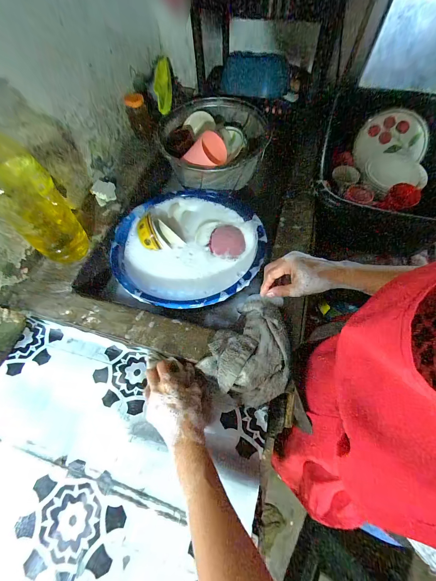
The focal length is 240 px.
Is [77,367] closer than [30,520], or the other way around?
[30,520]

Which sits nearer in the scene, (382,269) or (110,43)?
(382,269)

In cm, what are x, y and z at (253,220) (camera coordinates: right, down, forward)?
(8.9, -17.5, 61.5)

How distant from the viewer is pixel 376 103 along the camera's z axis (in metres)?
0.789

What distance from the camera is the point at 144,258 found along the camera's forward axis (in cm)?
59.8

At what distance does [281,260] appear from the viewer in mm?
413

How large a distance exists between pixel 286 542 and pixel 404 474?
3.907ft

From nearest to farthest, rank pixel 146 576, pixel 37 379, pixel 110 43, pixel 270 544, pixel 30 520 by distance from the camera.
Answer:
1. pixel 146 576
2. pixel 30 520
3. pixel 37 379
4. pixel 110 43
5. pixel 270 544

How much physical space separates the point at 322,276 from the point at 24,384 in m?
0.575

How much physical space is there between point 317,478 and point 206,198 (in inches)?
25.28

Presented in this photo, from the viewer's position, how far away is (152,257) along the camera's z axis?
1.976 feet

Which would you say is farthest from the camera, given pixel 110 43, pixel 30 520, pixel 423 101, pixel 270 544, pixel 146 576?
pixel 270 544

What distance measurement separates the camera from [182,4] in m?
0.630

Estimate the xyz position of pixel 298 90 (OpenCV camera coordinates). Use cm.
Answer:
(25.5, -63.5, 77.6)

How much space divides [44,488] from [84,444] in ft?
0.253

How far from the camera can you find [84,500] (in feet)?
1.225

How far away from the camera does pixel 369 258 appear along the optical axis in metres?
0.709

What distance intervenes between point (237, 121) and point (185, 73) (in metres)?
0.340

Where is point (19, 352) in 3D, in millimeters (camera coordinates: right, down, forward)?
(-404, 125, 497)

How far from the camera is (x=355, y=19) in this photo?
0.608m

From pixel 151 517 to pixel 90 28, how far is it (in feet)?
3.276

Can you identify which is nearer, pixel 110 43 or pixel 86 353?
pixel 86 353

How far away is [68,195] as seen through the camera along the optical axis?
0.589 m
